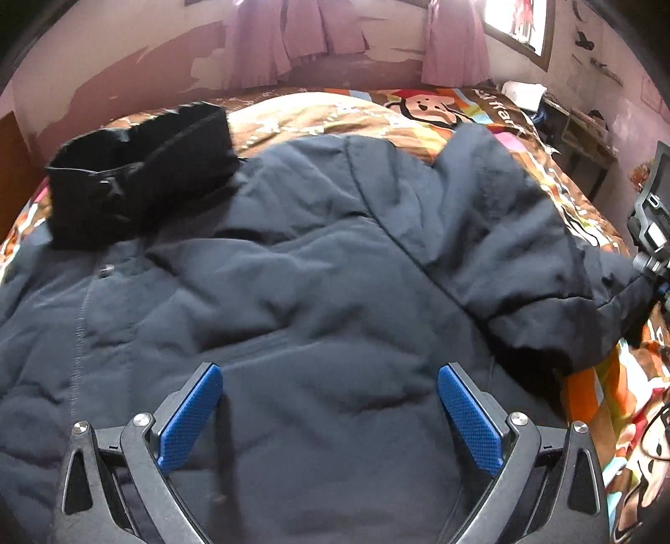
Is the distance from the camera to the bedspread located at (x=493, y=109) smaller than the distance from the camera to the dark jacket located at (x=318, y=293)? No
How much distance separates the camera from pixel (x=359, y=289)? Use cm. Pixel (x=359, y=289) sits about 14.9 cm away.
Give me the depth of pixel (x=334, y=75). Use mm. Approximately 705 mm.
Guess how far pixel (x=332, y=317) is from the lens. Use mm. It's 140 mm away.
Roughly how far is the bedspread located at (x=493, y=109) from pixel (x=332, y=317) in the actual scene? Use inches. Estimated: 42.1 in.
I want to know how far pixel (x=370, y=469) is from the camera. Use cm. The depth is 10.0 cm.
